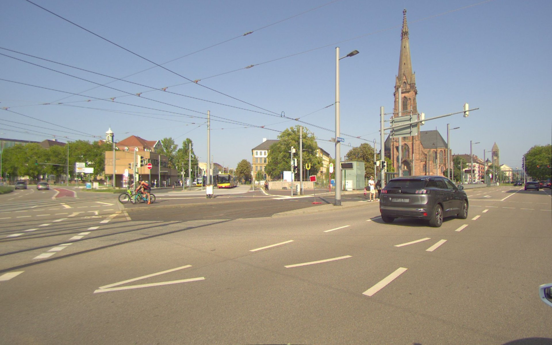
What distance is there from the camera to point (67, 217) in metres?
12.4

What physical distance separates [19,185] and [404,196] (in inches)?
3045

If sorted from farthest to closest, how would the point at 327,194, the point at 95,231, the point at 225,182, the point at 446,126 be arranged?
the point at 225,182 → the point at 446,126 → the point at 327,194 → the point at 95,231

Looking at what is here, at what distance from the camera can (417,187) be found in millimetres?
8357

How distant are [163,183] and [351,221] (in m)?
69.3

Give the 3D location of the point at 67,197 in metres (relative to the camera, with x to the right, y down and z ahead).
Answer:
(-18.57, 1.99, 24.97)

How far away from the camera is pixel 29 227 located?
9.87m

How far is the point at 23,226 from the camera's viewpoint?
9.90m

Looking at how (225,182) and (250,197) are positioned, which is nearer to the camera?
(250,197)

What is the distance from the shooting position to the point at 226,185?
56.9m

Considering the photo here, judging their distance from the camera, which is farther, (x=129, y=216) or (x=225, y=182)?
(x=225, y=182)

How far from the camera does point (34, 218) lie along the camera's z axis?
12137mm

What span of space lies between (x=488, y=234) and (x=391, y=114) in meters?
15.3

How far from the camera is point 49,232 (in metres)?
8.86

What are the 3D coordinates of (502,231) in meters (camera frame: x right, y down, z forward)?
(6.50, 1.58, 8.20)

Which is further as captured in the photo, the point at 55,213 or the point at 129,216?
the point at 55,213

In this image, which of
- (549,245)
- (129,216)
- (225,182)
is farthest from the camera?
(225,182)

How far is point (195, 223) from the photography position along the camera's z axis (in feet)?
34.7

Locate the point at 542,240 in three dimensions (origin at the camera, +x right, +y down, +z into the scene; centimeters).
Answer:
(665, 160, 712)

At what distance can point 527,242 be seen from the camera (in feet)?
22.1

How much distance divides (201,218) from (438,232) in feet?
28.5

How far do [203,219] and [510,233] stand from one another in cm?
1028

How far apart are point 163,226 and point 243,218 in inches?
128
